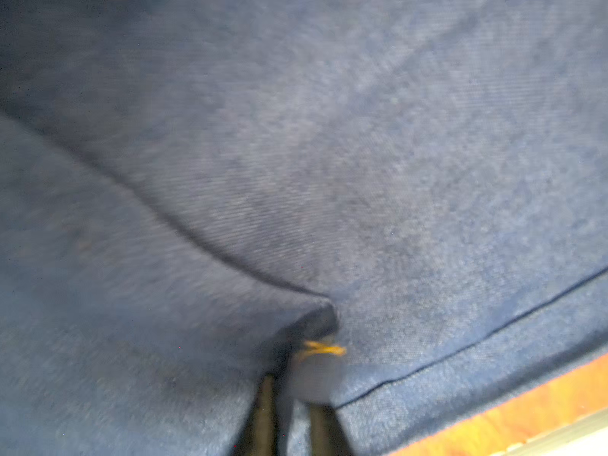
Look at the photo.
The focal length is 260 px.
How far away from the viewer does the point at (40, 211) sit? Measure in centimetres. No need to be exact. Its depth is about 7 cm.
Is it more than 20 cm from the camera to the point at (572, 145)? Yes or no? No
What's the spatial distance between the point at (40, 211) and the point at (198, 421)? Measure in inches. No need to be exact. Close to 3 in.
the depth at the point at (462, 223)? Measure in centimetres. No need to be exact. 8 cm.
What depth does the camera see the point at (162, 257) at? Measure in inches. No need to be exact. The camera is 3 in from the point at (162, 257).
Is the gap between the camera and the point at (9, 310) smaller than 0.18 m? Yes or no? Yes
